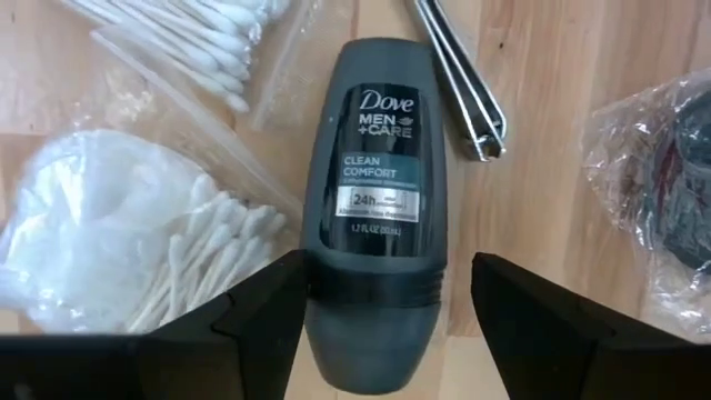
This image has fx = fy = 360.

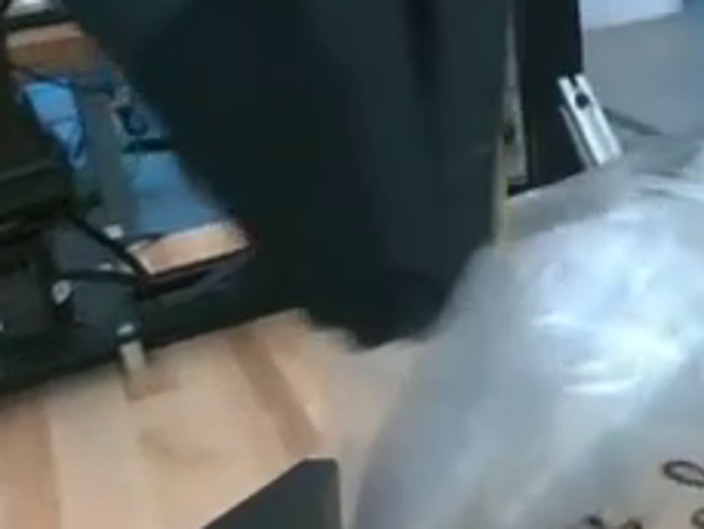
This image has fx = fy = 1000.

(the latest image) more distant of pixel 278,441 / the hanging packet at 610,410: pixel 278,441
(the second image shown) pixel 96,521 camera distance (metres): 0.484
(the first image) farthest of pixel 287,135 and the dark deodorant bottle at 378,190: pixel 287,135
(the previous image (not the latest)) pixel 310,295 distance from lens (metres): 0.106
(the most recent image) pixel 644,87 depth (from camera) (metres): 3.430
